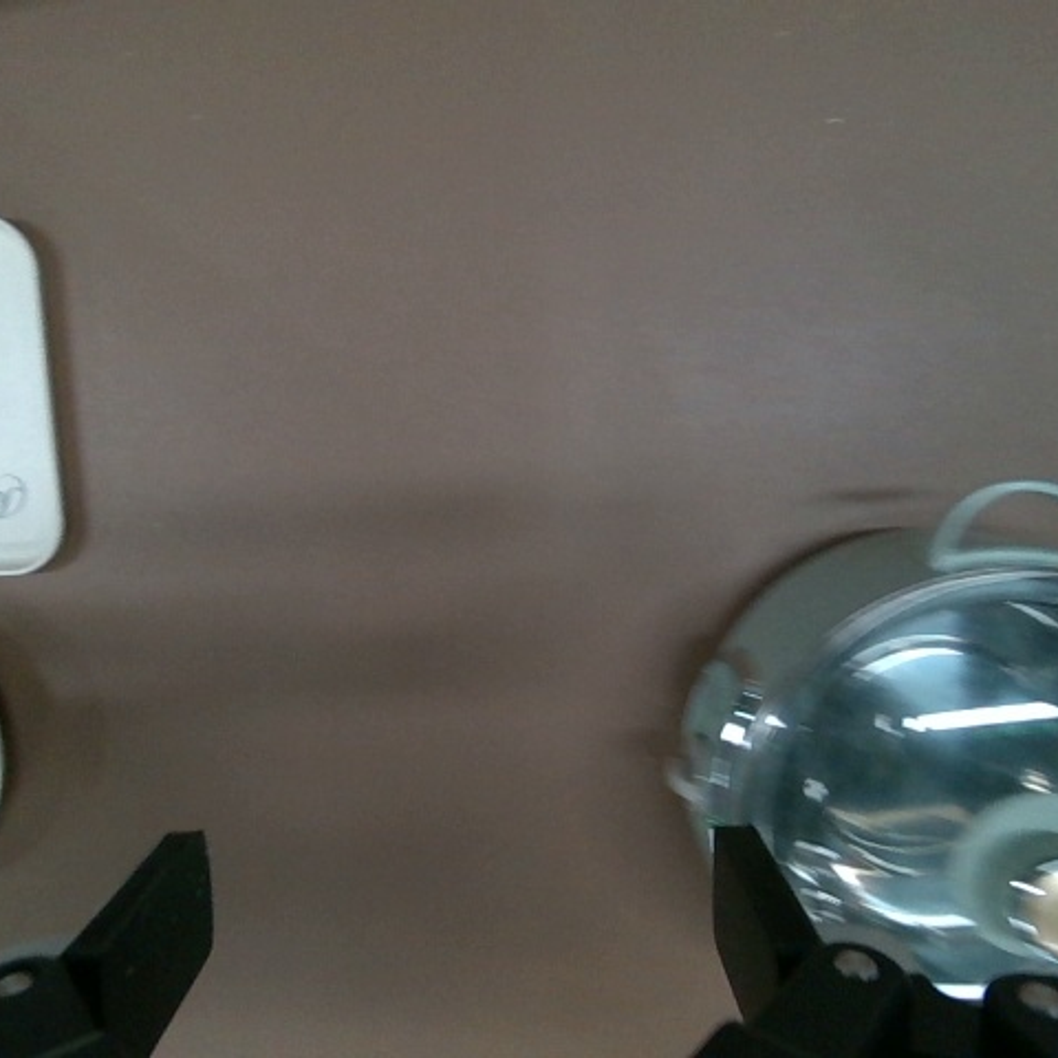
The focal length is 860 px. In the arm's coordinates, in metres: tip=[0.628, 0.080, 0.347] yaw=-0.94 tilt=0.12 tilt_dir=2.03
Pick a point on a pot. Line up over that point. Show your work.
Pot: at (962, 732)
Spot straight below the gripper: (566, 578)
Gap right in the picture ≈ 0.210 m
Gap up in the picture ≈ -0.075 m
Picture right, in the arm's axes = (cos(yaw), sin(yaw)) = (cos(-0.94), sin(-0.94)) = (0.590, -0.808)
Picture up, in the arm's axes = (-sin(yaw), cos(yaw)) = (0.808, 0.590)
Move = gap right × picture right + gap up × picture up = 0.210 × (0.590, -0.808) + (-0.075) × (0.808, 0.590) = (0.063, -0.214) m
Target = tip + move = (0.628, 0.080) + (0.063, -0.214) = (0.691, -0.134) m
Distance to move = √(0.063² + (-0.214)²) = 0.223 m
Lined up already (within 0.02 m)? 0.223 ≥ 0.02, so no
